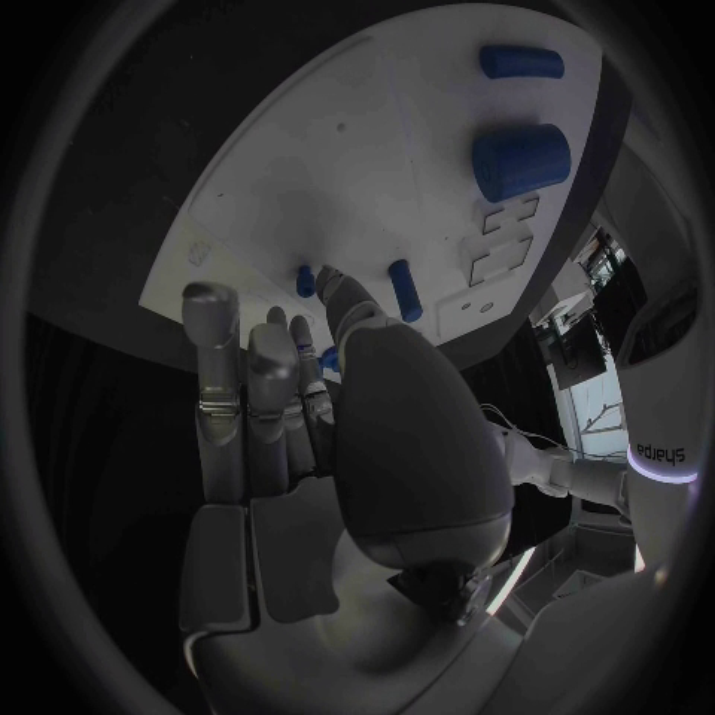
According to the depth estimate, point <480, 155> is 8cm from the camera.
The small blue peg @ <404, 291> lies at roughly 14cm from the camera.
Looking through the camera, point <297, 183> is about 8cm away.
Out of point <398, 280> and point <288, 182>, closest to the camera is point <288, 182>.
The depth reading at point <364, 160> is 8cm.
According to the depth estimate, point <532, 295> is 29cm from the camera.
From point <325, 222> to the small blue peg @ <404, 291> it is 7cm.
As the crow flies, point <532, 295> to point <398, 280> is 35cm.
